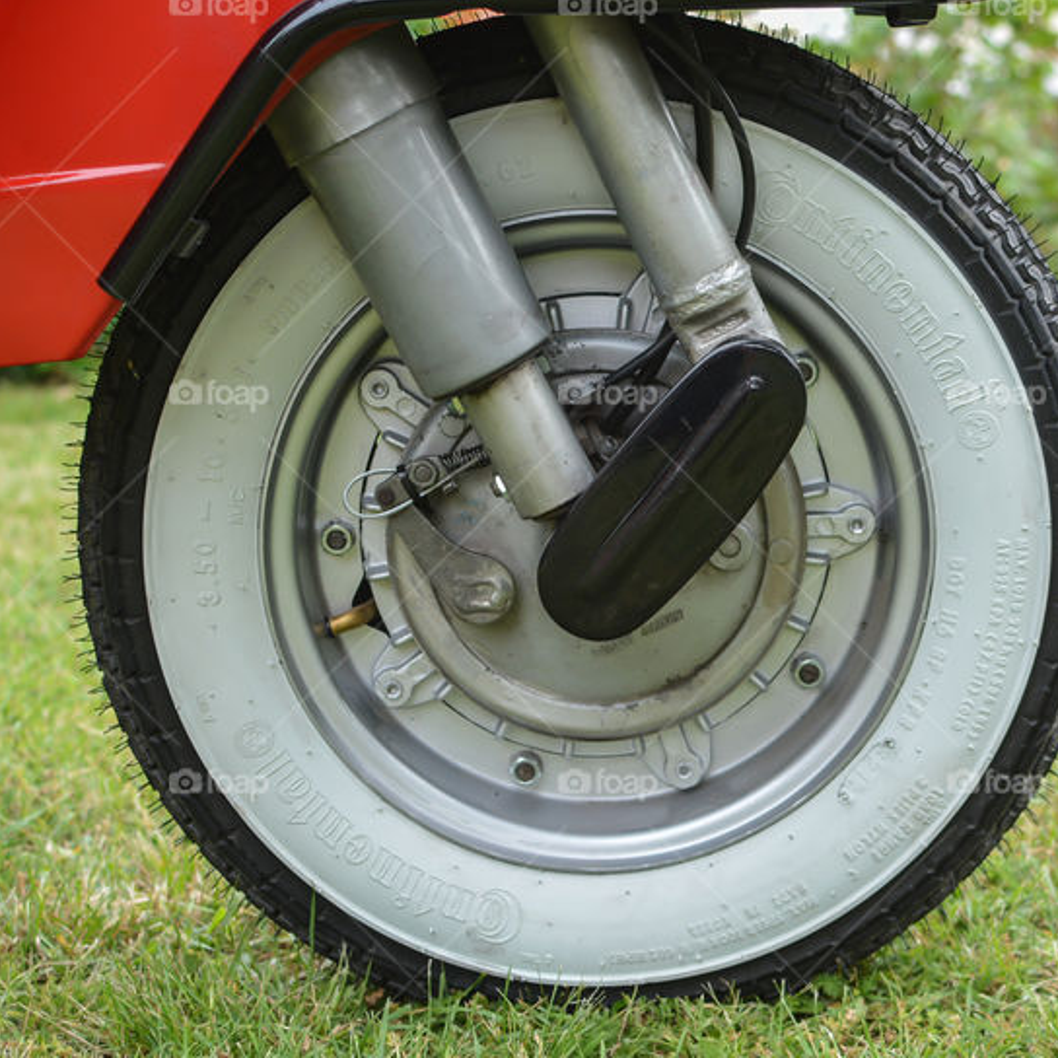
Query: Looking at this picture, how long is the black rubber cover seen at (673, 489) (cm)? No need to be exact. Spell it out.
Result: fourteen centimetres
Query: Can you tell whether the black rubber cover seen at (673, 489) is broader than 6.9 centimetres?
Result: nope
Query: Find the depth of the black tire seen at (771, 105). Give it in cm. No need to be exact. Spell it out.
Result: one hundred four centimetres
